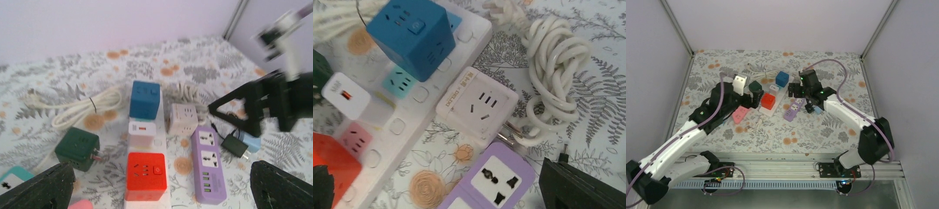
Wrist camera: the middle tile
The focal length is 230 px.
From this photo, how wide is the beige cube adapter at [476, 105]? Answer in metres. 0.058 m
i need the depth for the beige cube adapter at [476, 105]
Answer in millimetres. 205 mm
